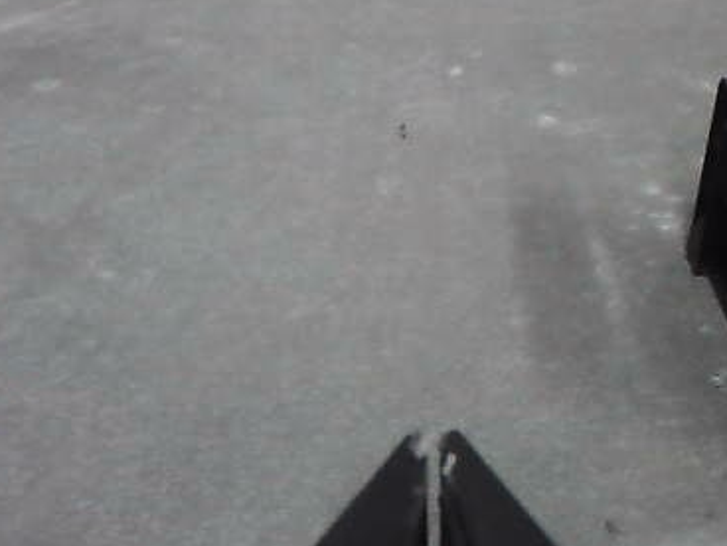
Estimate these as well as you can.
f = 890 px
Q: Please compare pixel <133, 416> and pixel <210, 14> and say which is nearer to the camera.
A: It looks like pixel <133, 416> is nearer.
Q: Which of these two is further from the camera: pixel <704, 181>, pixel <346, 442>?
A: Pixel <704, 181>, by depth.
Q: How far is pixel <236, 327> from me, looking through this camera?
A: I'd say 34.1 cm.
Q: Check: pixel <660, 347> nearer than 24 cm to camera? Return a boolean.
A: false
